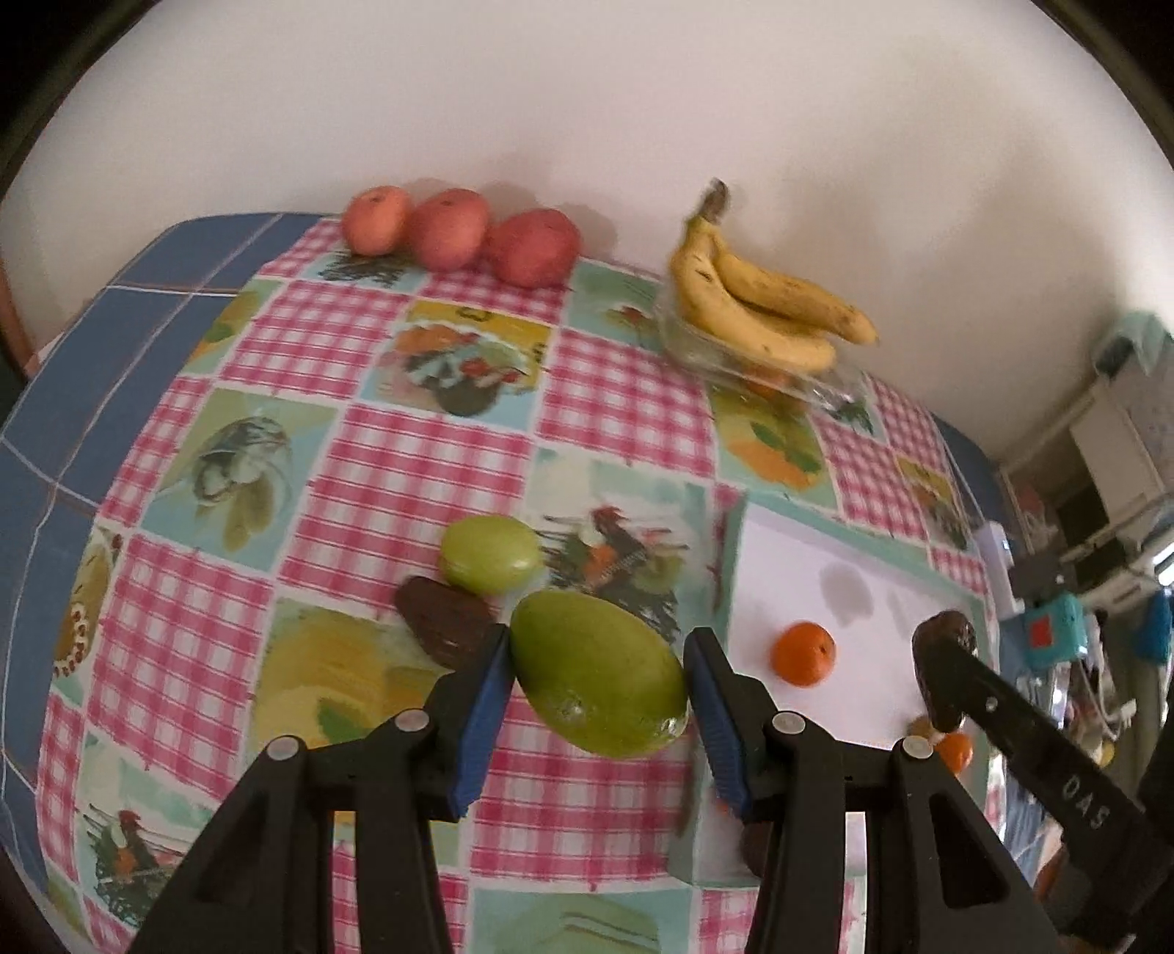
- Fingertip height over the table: 3.9 inches
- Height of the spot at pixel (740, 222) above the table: 3.6 inches
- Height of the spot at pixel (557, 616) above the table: 4.9 inches
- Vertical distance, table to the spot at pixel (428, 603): 0.9 inches
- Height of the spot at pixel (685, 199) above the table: 3.6 inches
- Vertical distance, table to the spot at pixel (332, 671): 0.0 inches
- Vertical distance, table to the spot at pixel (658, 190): 3.5 inches
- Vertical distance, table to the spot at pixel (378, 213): 1.7 inches
